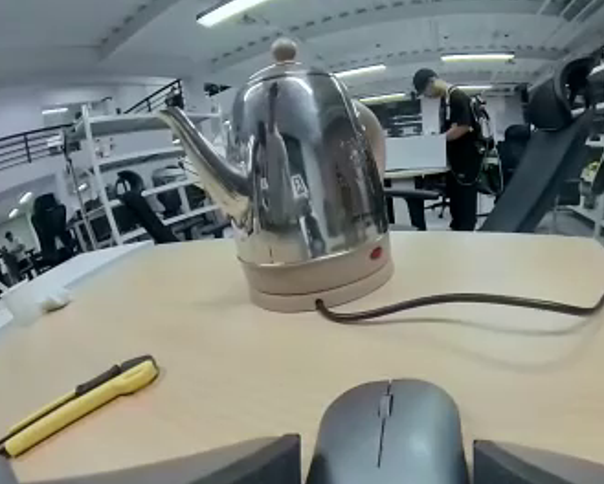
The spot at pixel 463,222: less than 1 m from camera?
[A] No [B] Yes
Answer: A
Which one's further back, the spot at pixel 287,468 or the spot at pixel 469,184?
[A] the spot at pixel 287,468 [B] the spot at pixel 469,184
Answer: B
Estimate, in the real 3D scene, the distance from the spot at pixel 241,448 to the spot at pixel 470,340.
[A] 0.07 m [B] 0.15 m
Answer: B
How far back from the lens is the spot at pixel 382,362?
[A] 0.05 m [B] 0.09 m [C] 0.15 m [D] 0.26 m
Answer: C
